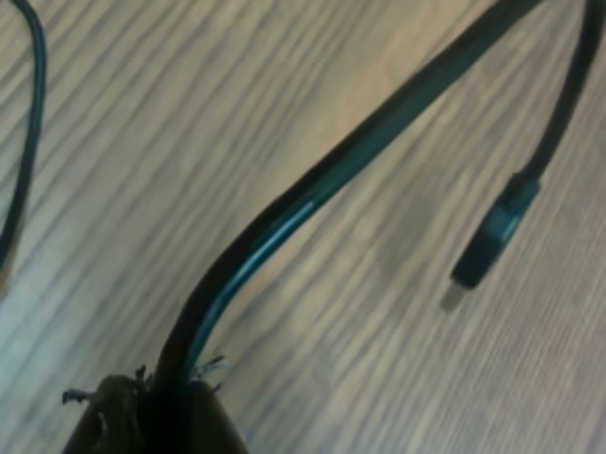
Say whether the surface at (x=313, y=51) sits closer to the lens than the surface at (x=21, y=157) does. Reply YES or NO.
NO.
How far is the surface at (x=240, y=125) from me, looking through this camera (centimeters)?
About 27.7 cm.
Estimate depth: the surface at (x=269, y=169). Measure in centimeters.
About 27.8 cm.
